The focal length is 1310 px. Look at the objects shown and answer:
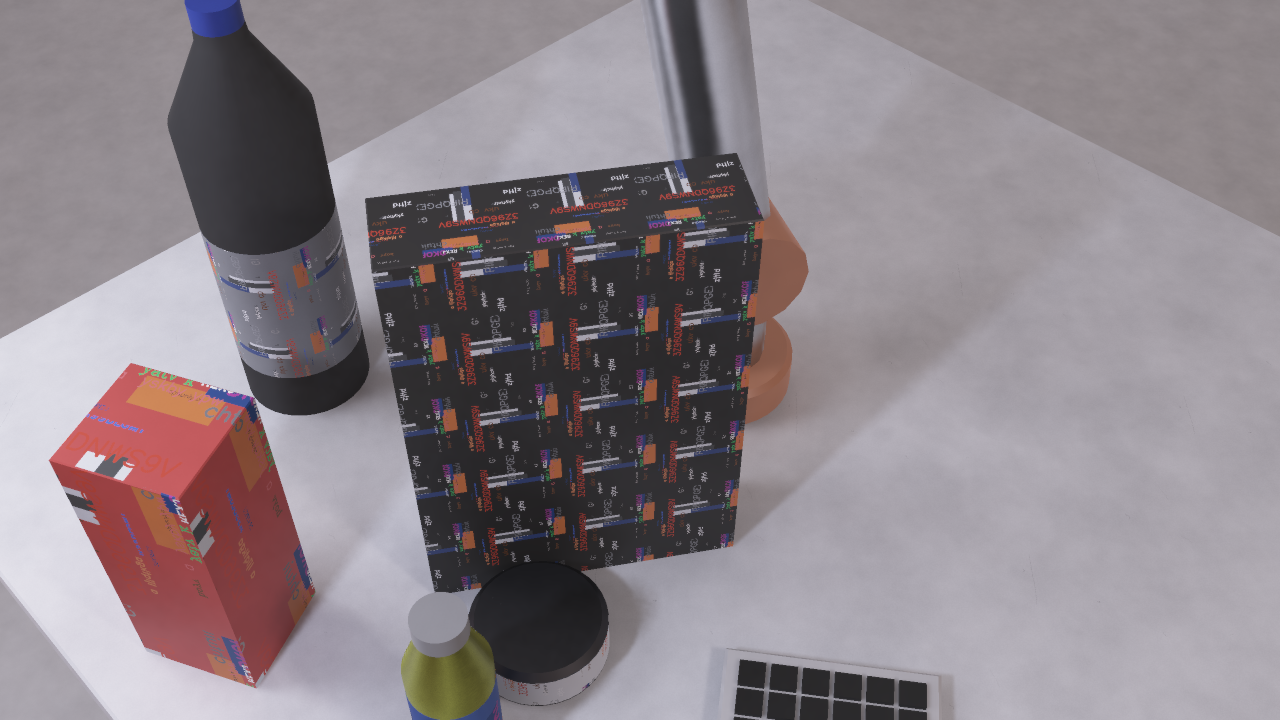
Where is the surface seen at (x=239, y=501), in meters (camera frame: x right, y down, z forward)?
(-0.218, 0.077, 0.715)

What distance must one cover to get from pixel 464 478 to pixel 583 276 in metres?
0.164

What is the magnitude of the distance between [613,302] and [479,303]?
70mm

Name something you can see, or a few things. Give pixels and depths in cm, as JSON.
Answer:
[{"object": "box", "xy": [189, 521], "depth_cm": 67.1}]

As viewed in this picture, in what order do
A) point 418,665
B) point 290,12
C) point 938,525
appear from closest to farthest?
point 418,665 → point 938,525 → point 290,12

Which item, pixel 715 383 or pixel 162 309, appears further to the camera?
pixel 162 309

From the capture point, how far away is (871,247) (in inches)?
42.07

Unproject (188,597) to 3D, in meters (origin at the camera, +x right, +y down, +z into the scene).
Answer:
(-0.252, 0.133, 0.734)

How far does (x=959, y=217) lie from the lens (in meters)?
1.095

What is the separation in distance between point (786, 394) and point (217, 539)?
0.426 metres

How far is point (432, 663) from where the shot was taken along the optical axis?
0.661m

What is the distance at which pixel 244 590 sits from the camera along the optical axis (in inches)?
29.38

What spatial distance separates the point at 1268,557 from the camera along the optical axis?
862mm

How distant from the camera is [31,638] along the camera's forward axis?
1726mm

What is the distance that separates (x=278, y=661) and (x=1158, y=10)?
2543mm

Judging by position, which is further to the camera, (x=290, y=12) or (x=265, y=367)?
(x=290, y=12)

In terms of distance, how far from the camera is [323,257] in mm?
859

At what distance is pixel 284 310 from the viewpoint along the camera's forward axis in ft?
2.844
